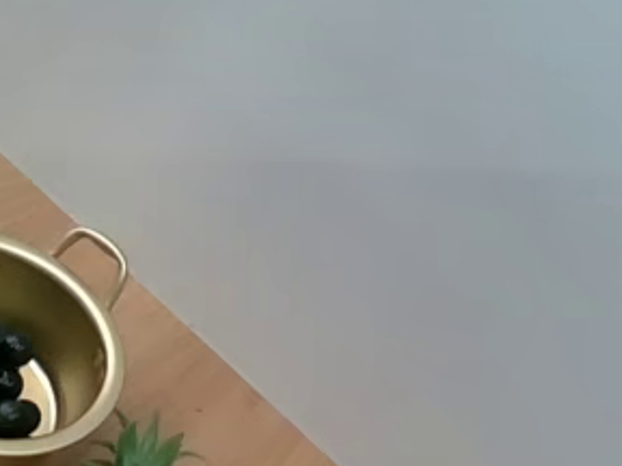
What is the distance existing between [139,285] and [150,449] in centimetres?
21.8

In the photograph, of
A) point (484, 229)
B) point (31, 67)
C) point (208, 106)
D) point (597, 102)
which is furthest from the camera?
point (31, 67)

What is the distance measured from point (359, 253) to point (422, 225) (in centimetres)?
5.0

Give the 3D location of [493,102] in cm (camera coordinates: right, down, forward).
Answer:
(10.4, -7.5, 50.8)

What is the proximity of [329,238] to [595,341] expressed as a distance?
0.18 m

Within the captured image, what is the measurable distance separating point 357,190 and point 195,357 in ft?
0.62

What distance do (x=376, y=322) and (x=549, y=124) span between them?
0.18 metres

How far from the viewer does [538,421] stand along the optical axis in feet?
1.83

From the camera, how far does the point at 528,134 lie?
0.51 m

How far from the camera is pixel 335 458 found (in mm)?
639

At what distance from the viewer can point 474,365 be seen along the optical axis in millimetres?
565

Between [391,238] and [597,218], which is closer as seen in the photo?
[597,218]

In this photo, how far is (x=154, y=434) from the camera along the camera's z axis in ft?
1.54

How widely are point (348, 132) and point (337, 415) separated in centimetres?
21.4

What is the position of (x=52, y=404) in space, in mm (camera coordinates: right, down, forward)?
(-163, 108, 508)

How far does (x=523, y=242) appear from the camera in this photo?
1.725ft

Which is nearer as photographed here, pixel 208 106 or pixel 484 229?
pixel 484 229

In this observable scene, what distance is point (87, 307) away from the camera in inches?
20.24

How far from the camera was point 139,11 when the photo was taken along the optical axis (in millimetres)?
594

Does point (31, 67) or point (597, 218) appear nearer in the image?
point (597, 218)

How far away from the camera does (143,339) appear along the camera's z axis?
2.048 ft

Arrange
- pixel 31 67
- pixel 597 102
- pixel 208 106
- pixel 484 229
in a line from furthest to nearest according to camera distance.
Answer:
pixel 31 67 → pixel 208 106 → pixel 484 229 → pixel 597 102

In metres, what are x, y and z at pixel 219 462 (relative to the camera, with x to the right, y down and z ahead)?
(-0.065, 0.162, 0.576)
